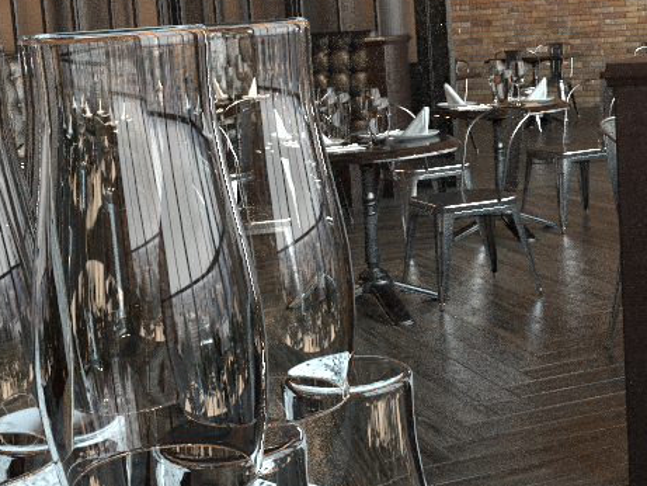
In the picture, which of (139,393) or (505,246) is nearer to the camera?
(139,393)

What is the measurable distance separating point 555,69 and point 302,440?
45.5 feet

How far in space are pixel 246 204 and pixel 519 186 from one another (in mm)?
8563

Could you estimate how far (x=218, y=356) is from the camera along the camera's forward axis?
1.77ft

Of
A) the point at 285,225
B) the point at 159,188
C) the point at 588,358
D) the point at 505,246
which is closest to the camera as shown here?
the point at 159,188

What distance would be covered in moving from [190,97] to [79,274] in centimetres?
9

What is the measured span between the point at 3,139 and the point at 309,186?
0.15m

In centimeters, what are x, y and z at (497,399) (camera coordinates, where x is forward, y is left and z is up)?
(421, -59, -53)

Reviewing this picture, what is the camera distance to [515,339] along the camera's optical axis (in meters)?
4.95

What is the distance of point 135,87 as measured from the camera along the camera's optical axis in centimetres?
52

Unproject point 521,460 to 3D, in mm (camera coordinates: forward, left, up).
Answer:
(3640, -580, -635)

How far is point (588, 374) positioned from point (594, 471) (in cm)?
94

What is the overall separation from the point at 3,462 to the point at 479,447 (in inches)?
129

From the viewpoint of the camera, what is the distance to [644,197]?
3.15 m

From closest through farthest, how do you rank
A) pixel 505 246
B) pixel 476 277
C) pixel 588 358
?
pixel 588 358 < pixel 476 277 < pixel 505 246

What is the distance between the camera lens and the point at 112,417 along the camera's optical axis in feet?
1.75

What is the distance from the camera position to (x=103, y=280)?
1.73 feet

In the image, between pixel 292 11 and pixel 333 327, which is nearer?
pixel 333 327

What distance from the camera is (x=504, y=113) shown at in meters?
6.70

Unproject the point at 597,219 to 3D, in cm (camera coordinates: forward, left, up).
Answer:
(744, -165, 14)

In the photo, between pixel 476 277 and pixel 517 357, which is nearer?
pixel 517 357

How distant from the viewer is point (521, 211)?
7472 millimetres

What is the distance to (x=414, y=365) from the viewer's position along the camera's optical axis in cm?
469
